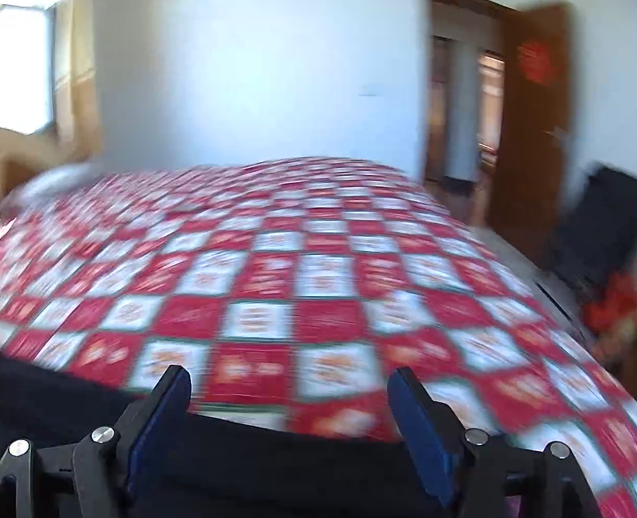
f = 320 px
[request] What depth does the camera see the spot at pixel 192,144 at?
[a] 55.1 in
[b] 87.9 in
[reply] [b] 87.9 in
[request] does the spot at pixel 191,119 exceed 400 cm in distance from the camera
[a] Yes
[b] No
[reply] [b] No
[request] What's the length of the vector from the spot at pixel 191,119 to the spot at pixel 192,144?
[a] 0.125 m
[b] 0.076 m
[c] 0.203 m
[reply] [c] 0.203 m
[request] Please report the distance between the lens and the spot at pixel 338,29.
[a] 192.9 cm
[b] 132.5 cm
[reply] [a] 192.9 cm
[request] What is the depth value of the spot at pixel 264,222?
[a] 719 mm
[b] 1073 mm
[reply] [a] 719 mm
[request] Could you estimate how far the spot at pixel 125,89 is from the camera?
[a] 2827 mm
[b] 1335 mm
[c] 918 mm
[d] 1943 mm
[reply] [d] 1943 mm
